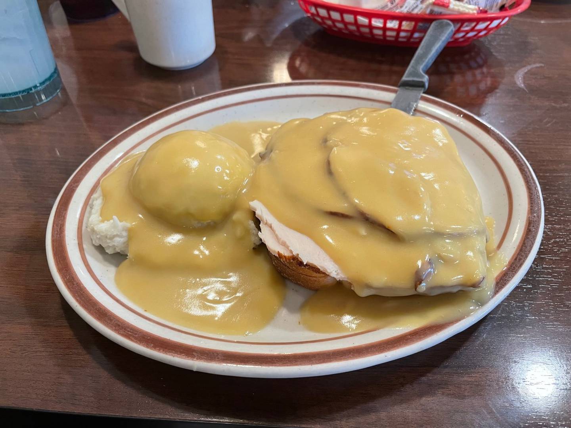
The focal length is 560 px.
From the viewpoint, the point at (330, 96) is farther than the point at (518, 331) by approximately 132 mm.
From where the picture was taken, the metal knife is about 428 mm away.
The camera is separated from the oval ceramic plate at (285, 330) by 300 mm.
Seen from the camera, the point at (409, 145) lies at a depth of 317 mm.
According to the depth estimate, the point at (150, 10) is 449 mm from the camera.
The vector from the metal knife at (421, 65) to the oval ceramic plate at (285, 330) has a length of 242 mm.
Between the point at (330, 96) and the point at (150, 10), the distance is 163 mm.
